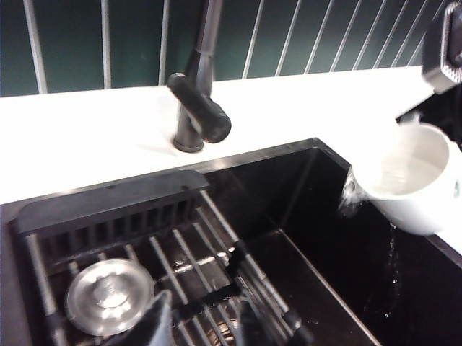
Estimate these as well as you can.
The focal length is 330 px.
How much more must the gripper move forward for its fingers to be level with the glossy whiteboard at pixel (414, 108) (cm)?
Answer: Glossy whiteboard not visible.
Where in the image can you see a black drain rack?
Answer: (131, 231)
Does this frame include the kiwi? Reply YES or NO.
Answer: NO.
Give a pixel on the mug, and its distance along the optical axis in cm.
Answer: (408, 181), 32.9 centimetres
